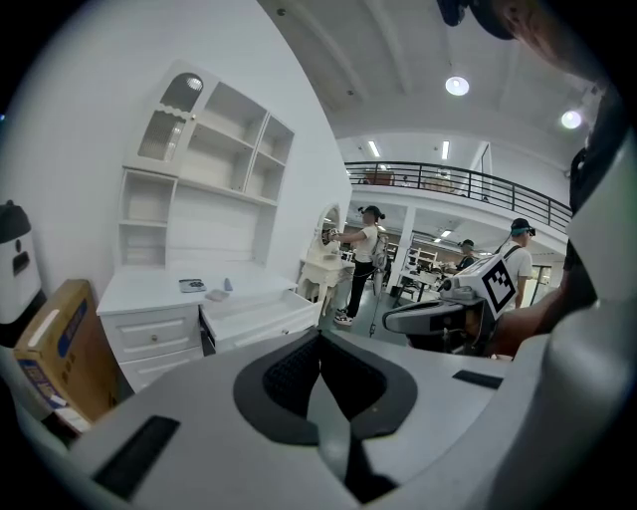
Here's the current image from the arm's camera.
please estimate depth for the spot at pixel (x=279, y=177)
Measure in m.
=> 1.097 meters
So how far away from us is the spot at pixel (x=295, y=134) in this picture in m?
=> 1.027 meters
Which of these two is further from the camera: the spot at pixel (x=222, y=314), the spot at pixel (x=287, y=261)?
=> the spot at pixel (x=287, y=261)
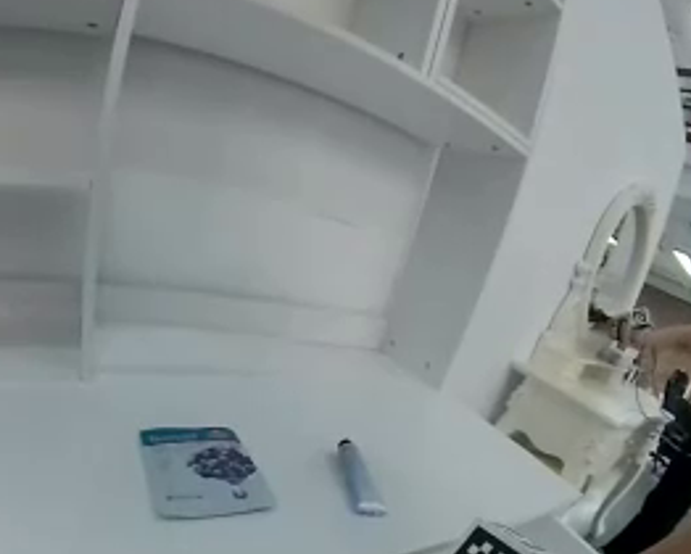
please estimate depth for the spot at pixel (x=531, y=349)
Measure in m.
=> 1.549 meters
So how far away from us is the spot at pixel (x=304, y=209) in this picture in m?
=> 0.852 meters
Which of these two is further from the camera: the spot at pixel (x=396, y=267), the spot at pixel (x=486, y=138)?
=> the spot at pixel (x=396, y=267)
